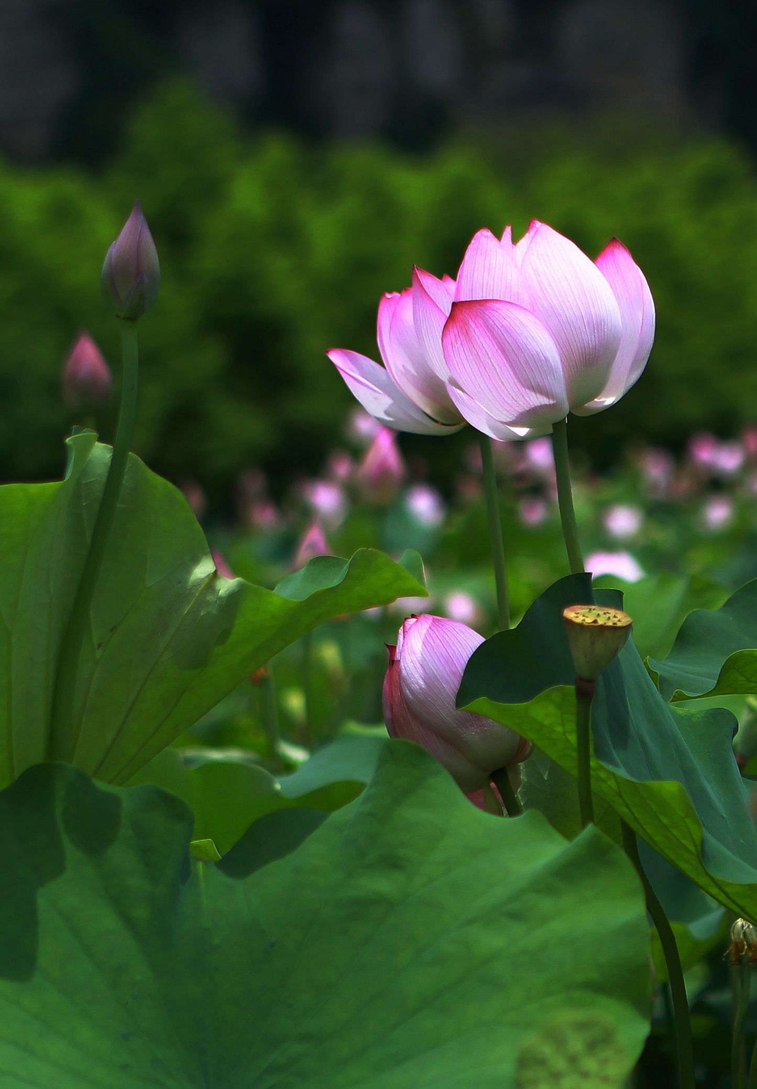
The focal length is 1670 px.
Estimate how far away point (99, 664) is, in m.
1.17
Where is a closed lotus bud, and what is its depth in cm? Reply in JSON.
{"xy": [436, 703], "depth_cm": 109.8}
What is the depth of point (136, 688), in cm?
117.9
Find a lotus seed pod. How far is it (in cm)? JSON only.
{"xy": [595, 637], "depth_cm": 95.9}
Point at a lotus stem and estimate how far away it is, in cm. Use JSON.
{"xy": [94, 559], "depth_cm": 107.5}
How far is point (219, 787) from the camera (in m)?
1.33
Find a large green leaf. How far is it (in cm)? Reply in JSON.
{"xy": [257, 786], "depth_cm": 131.2}
